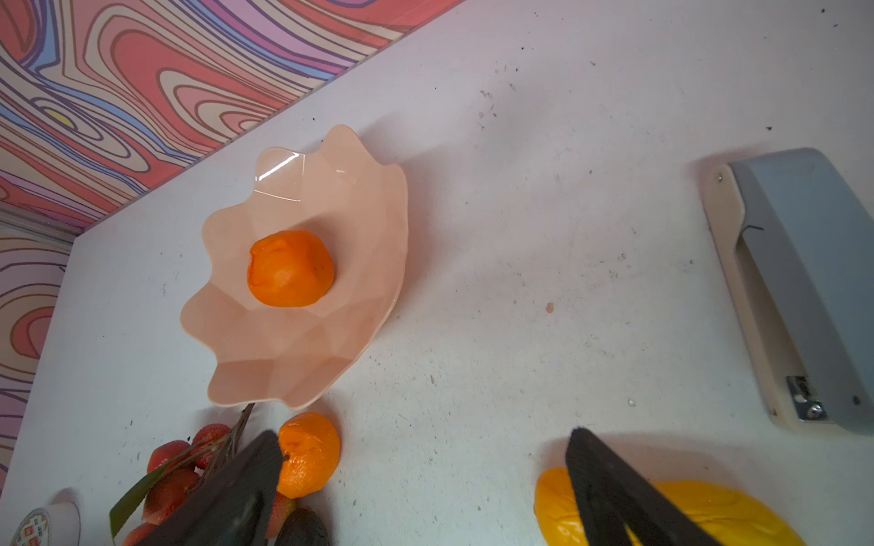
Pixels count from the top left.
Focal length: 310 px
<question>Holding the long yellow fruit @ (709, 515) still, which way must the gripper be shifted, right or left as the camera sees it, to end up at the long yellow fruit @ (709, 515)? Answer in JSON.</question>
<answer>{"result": "right"}</answer>
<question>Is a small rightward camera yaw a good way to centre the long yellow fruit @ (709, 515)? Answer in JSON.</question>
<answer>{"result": "yes"}</answer>
